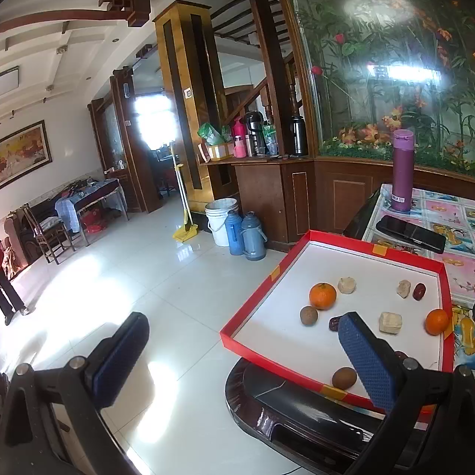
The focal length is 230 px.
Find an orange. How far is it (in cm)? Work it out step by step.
Position in the image: (321, 295)
Endpoints: (323, 282), (323, 309)
Size in pixels = 309 - 282 = 27 px
Actual size ≈ 3.4 cm
Distance = focal length · actual size / size in pixels = 230 · 3.4 / 27 = 29.0 cm
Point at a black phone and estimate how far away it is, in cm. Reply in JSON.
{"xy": [398, 228], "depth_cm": 42.2}
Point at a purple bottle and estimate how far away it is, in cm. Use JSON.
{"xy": [402, 137], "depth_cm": 42.9}
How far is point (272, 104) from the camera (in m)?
1.418
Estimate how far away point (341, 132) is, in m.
1.318
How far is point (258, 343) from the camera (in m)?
0.252
